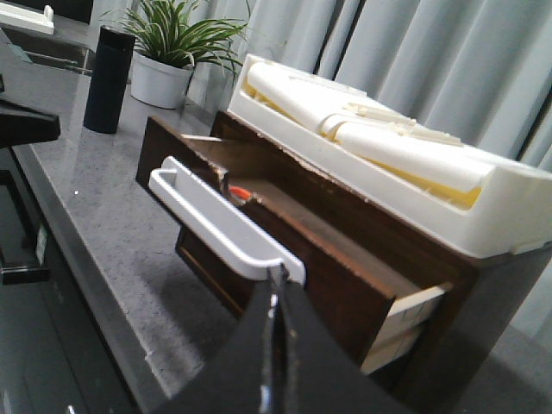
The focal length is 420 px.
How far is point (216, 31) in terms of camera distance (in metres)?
1.25

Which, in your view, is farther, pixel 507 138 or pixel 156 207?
pixel 507 138

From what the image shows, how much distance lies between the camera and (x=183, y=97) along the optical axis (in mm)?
1321

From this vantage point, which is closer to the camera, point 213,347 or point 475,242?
point 475,242

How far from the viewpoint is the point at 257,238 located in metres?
0.32

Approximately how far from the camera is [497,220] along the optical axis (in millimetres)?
310

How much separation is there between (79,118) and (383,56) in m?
0.70

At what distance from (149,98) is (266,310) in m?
1.25

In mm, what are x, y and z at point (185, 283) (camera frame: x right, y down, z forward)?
(-116, 105, 522)

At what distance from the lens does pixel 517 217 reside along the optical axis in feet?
1.08

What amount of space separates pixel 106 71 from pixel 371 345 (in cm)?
79.4

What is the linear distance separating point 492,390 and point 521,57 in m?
0.59

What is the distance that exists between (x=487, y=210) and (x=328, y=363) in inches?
10.80

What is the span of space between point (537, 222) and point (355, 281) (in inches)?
8.11

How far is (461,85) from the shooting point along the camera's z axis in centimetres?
85.2

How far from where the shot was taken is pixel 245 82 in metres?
0.50

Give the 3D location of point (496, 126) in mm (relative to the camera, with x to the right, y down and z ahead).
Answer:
(403, -133, 790)

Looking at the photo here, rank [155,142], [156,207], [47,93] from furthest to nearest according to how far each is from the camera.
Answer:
[47,93] > [156,207] > [155,142]

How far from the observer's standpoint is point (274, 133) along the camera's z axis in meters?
0.46

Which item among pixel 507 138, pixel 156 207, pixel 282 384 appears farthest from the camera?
pixel 507 138

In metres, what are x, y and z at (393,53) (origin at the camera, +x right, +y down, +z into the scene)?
(0.272, -0.345, 1.011)

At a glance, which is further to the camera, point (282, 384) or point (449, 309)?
point (449, 309)

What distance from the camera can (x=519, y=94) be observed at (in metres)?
0.76
